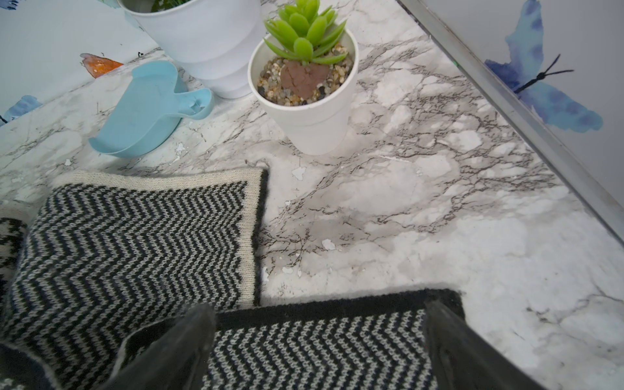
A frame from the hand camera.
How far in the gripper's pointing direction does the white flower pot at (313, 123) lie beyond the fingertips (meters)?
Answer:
0.122 meters
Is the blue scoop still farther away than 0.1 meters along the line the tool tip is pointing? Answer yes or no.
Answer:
yes
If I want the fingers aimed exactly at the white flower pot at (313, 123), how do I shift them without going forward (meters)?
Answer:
left 0.002 meters, up 0.056 meters
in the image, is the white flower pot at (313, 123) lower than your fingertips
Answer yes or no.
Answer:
no
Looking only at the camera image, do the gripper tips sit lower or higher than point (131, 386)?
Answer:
higher
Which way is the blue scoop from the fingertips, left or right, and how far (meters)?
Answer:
left 0.222 meters
